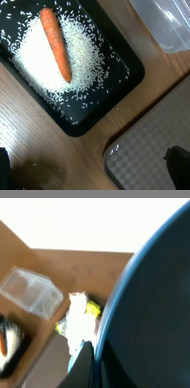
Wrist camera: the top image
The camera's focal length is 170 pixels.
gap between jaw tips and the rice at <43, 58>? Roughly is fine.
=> ~10 in
